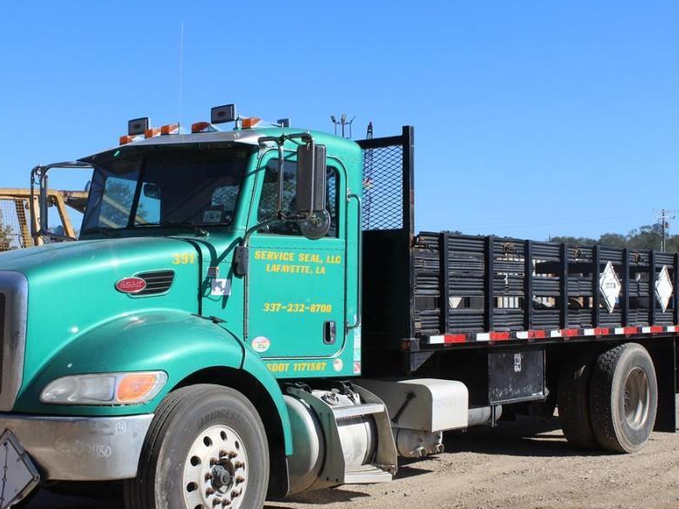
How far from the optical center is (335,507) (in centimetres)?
717

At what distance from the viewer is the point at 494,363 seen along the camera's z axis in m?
8.86

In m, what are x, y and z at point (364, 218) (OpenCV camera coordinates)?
(0.22, -0.31, 7.97)

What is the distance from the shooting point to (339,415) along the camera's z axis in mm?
6571

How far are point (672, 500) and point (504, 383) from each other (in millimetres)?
1983

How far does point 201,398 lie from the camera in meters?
5.38

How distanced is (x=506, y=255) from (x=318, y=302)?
2.77m

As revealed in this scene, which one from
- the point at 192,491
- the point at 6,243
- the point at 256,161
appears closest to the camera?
the point at 192,491

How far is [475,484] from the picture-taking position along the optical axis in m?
8.15

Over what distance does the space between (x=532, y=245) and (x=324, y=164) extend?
3807 mm

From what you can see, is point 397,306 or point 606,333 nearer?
point 397,306

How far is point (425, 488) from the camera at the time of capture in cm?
795

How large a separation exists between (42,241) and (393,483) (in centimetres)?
373

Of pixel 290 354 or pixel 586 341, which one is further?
pixel 586 341

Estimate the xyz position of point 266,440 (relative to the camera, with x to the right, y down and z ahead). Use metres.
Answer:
(-0.47, 1.21, 5.87)

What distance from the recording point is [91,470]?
4.88m

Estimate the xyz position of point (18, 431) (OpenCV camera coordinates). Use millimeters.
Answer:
(-1771, 978, 4970)

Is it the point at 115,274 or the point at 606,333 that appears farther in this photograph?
the point at 606,333

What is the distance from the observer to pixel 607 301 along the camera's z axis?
1021 cm

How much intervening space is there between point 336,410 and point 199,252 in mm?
1598

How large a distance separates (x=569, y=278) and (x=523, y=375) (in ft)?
3.86

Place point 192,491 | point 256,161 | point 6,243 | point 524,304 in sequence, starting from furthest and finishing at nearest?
point 6,243 > point 524,304 > point 256,161 > point 192,491

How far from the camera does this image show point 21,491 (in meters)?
4.90
